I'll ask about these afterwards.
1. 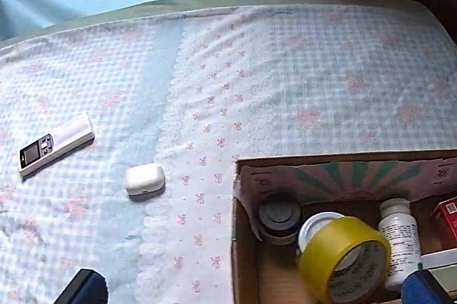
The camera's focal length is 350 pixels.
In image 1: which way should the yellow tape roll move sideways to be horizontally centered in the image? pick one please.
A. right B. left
B.
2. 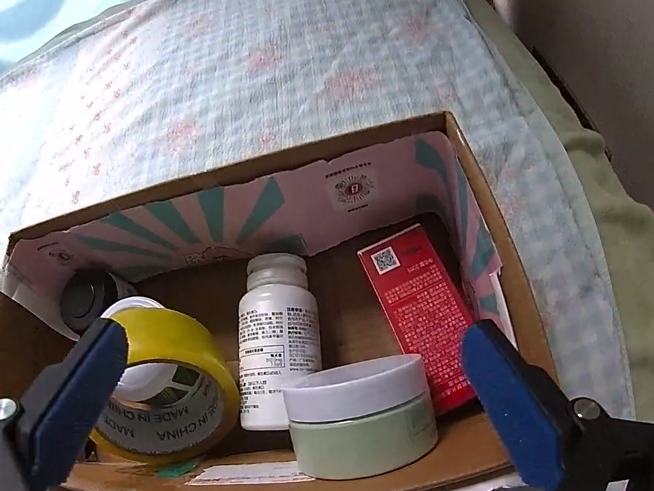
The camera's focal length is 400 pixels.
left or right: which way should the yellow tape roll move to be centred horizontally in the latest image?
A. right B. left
A.
